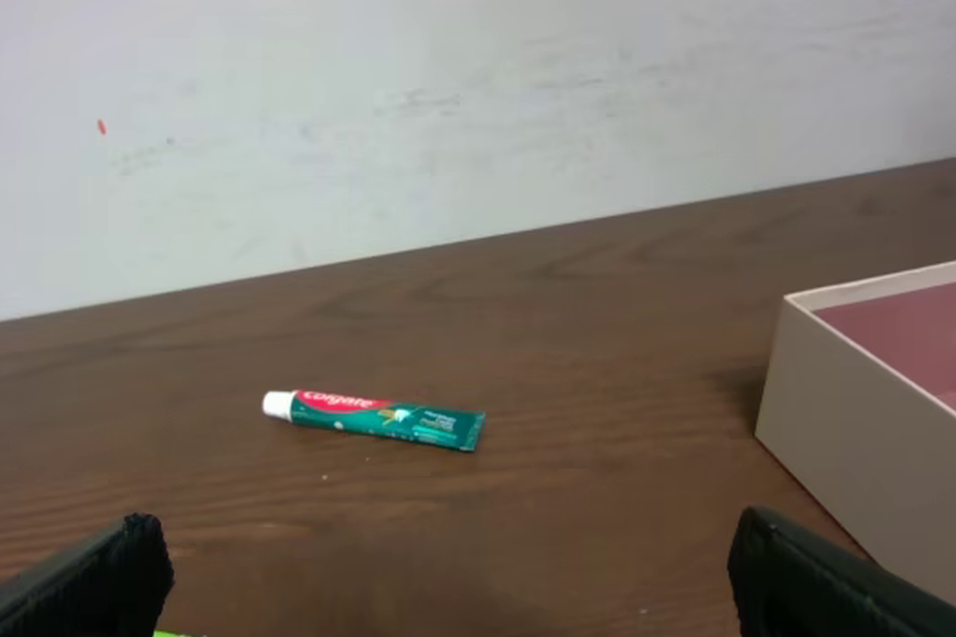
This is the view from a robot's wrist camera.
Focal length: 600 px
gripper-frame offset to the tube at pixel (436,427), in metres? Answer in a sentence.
It's 0.001 m to the right, 0.140 m down and 0.230 m forward in the gripper's frame.
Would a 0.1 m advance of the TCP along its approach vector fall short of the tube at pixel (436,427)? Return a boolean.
true
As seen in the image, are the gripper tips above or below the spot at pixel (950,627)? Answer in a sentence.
The gripper tips appear above the spot at pixel (950,627) in the image.
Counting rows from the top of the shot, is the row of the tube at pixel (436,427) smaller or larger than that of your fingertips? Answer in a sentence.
The row number is smaller for the tube at pixel (436,427).
